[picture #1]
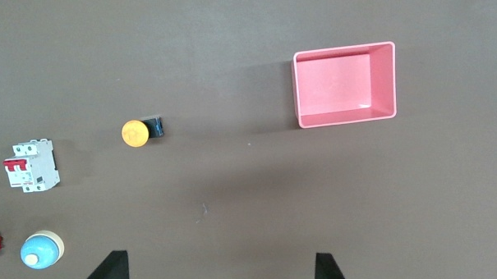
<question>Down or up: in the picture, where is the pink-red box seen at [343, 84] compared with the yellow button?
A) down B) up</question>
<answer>B</answer>
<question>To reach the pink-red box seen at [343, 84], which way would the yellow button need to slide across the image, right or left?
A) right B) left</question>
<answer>A</answer>
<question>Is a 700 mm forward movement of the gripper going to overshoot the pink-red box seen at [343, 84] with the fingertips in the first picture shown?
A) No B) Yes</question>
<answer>B</answer>
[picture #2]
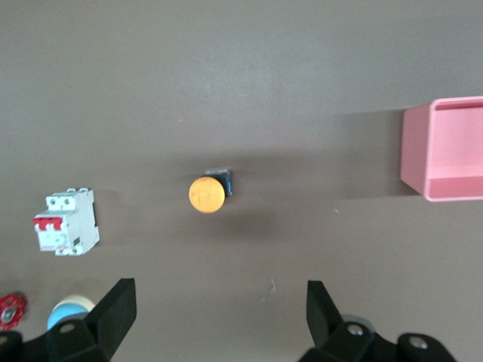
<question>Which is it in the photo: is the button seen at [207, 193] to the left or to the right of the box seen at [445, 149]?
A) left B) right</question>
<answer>A</answer>
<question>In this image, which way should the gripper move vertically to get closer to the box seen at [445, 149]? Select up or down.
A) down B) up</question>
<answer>B</answer>
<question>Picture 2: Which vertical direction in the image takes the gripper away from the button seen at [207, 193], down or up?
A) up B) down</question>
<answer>B</answer>
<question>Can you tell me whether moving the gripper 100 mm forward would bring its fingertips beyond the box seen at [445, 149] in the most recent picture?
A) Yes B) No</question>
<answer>B</answer>
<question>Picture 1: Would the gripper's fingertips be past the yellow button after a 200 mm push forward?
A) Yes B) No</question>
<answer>B</answer>
